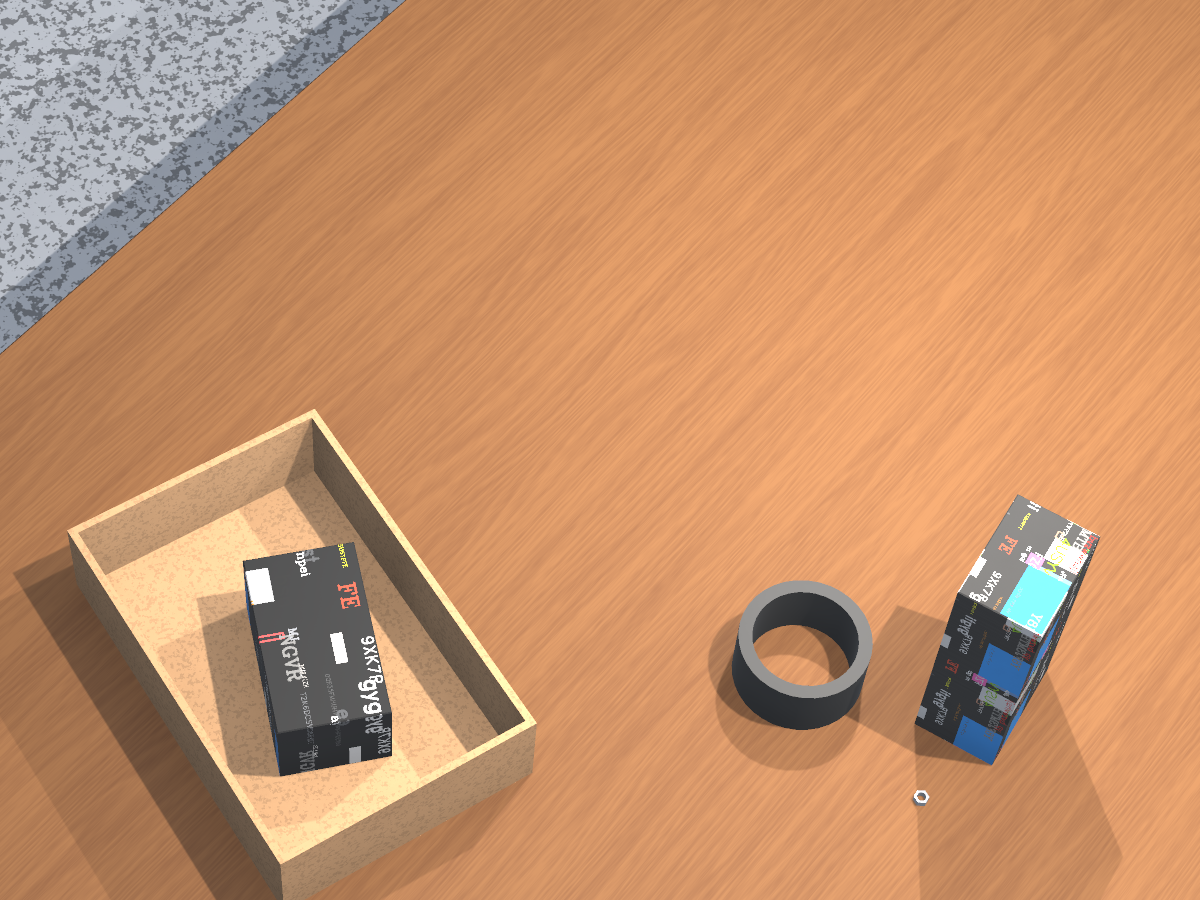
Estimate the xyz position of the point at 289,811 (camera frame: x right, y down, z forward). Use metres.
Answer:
(-0.215, 0.250, 1.988)

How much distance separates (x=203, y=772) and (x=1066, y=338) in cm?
76.1

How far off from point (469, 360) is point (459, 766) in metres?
0.391

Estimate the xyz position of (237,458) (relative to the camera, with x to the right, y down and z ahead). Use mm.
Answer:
(-260, 6, 2063)

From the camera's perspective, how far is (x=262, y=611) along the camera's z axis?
1996 millimetres

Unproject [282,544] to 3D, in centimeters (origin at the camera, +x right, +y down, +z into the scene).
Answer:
(-23.3, 6.9, 210.4)

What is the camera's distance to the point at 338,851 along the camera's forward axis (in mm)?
1926

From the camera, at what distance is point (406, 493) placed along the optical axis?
2.137 metres

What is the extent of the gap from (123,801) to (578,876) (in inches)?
12.56

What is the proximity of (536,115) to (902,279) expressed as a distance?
0.329 m

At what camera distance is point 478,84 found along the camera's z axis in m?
2.356

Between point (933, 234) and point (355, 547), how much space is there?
1.787 ft

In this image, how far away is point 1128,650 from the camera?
210.2 centimetres

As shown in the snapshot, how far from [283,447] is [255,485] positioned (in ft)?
0.132

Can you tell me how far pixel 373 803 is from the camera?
1.995 metres

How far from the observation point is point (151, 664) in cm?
196.6

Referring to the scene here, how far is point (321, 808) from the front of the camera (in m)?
1.990

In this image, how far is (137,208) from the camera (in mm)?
3362
